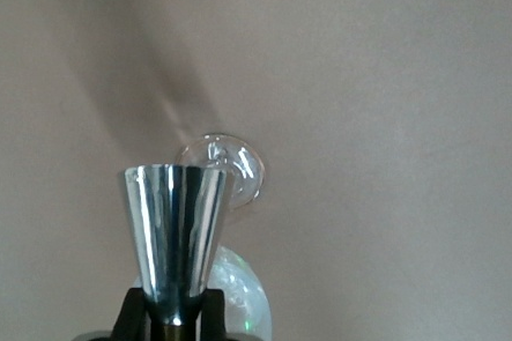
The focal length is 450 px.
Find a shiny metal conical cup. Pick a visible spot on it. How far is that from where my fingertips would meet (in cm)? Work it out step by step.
Where the fingertips would meet: at (174, 332), depth ~ 16.4 cm
Shiny metal conical cup: at (177, 204), depth ~ 13.9 cm
Forward = object depth - fingertip depth = 13.9 - 16.4 = -2.5 cm
Right of the fingertips ~ 0.3 cm
Down from the fingertips ~ -5.0 cm
Straight-line distance = sqrt(forward**2 + right**2 + down**2) = sqrt((-2.5)**2 + 0.3**2 + (-5.0)**2) = 5.6 cm
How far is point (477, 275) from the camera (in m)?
0.369
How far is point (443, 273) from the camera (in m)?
0.372
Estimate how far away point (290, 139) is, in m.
0.323
